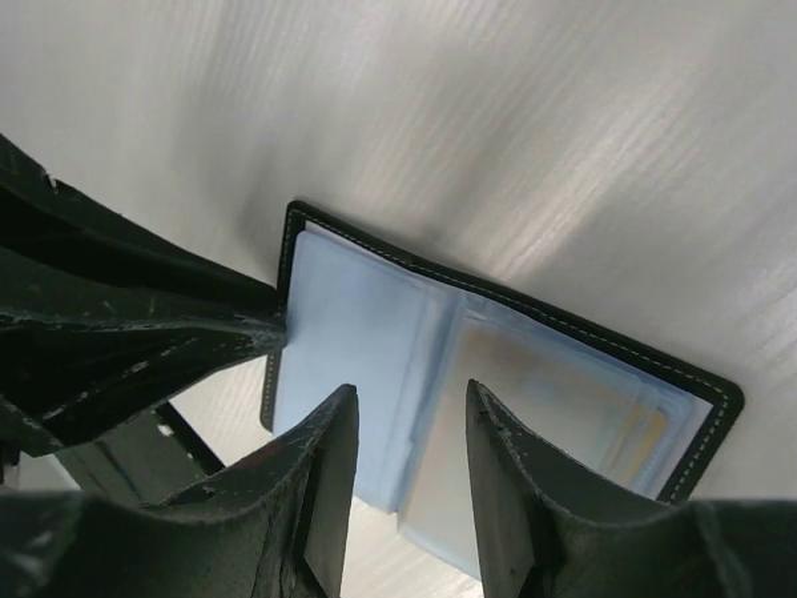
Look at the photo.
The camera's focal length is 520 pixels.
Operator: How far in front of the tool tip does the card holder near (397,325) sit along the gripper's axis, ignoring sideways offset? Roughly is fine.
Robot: ~3 cm.
